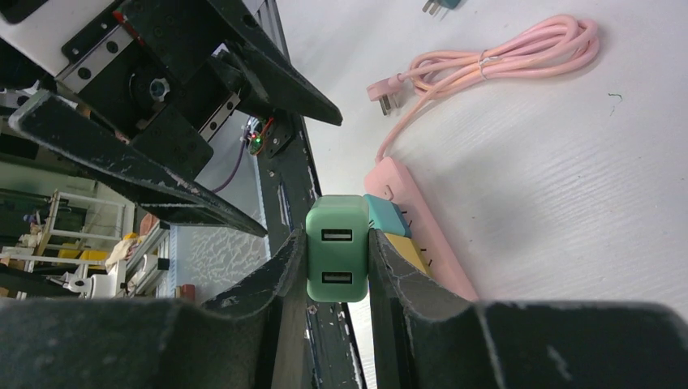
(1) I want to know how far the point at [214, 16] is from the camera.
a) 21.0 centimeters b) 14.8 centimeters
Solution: a) 21.0 centimeters
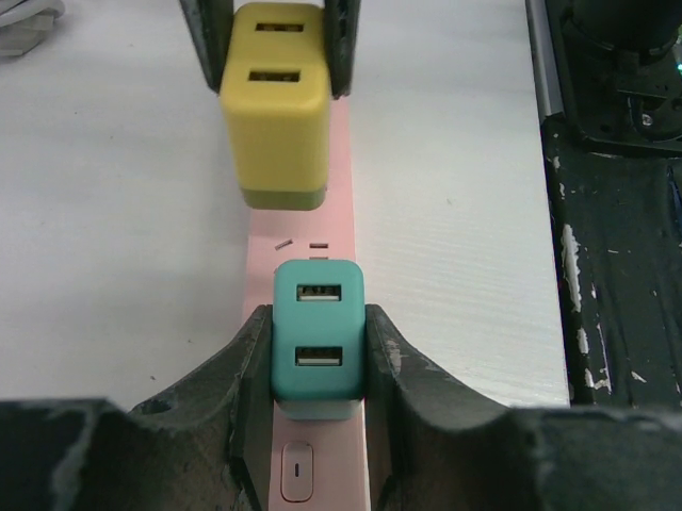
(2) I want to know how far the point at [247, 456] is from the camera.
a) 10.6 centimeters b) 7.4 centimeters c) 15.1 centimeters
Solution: b) 7.4 centimeters
